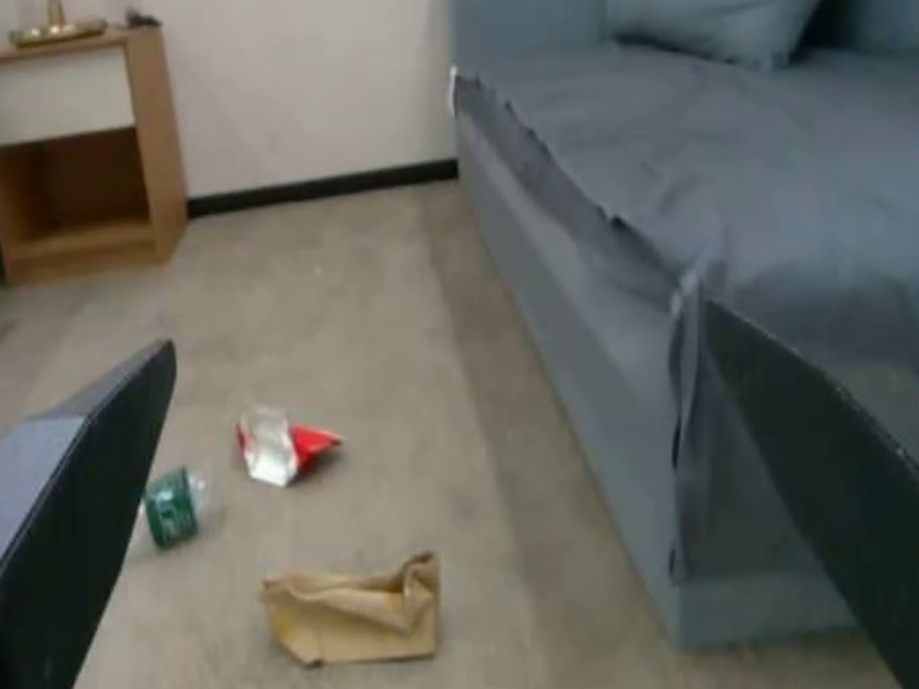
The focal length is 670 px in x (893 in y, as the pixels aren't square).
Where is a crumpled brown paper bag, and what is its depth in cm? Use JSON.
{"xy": [355, 609], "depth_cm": 66.1}
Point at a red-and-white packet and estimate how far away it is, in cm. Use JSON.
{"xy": [283, 443], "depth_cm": 91.6}
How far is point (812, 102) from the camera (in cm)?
90.2
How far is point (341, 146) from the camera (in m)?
2.005
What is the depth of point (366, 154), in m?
2.017
